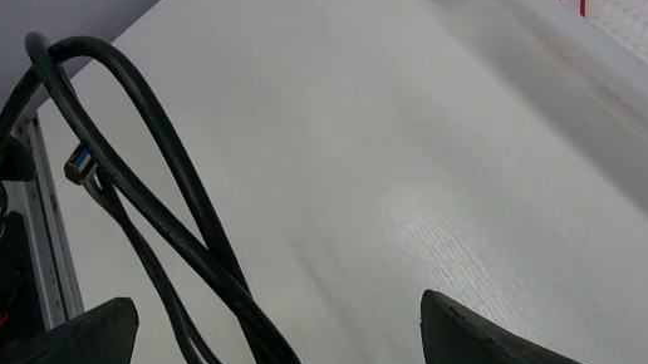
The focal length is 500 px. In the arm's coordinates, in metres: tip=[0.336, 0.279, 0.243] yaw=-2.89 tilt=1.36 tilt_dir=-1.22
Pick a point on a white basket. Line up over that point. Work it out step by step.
White basket: pixel (633, 43)
Going straight down, the gripper lands at: (276, 304)
Error right in the picture ≈ 0.178 m
Error up in the picture ≈ 0.225 m
Picture right, in the arm's axes = (cos(yaw), sin(yaw)) = (cos(-2.89), sin(-2.89)) = (-0.969, -0.249)
Picture up, in the arm's axes = (-sin(yaw), cos(yaw)) = (0.249, -0.969)
Move = error right * picture right + error up * picture up = 0.178 * (-0.969, -0.249) + 0.225 * (0.249, -0.969) = (-0.116, -0.262) m
Goal = tip + move = (0.336, 0.279) + (-0.116, -0.262) = (0.220, 0.017) m
Length of the move = sqrt((-0.116)^2 + (-0.262)^2) = 0.287 m
Lined up already (within 0.02 m)? 0.287 >= 0.02, so no
